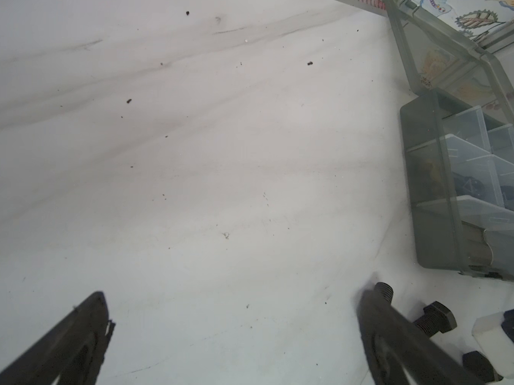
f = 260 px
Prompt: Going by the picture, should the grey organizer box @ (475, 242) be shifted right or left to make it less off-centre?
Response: left

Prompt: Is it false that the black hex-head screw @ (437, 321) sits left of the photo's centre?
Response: yes

